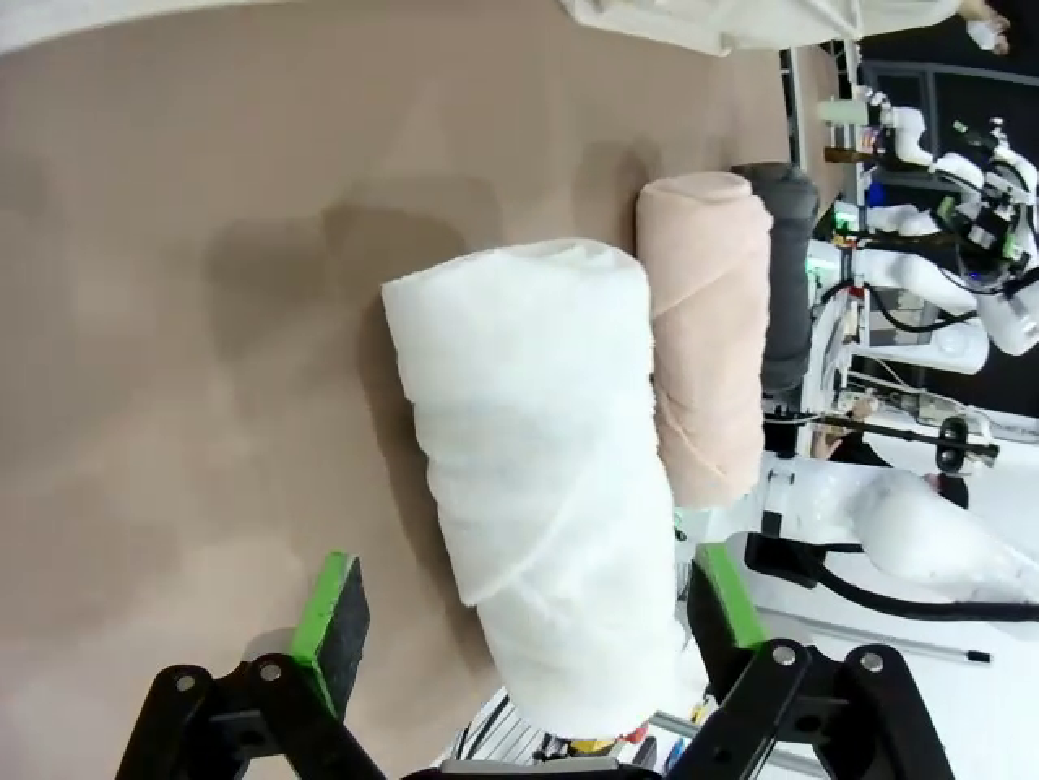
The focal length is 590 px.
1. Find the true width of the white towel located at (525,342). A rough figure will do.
Roughly 8 cm.
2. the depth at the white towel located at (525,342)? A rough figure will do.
It's about 15 cm away.
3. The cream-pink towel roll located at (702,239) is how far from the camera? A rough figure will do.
The depth is 29 cm.
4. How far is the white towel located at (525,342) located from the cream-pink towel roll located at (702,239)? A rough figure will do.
Straight line: 18 cm.
